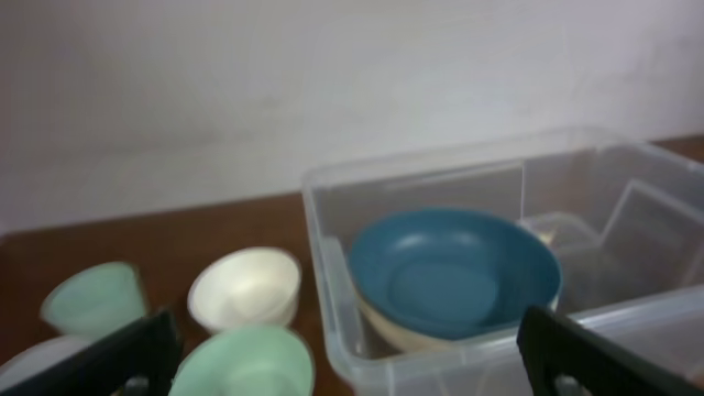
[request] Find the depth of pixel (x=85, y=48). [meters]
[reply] Around 0.523 metres.
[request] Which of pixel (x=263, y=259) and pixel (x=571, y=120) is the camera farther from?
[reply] Pixel (x=571, y=120) is the more distant one.
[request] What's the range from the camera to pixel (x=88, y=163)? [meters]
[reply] The depth is 0.601 metres.
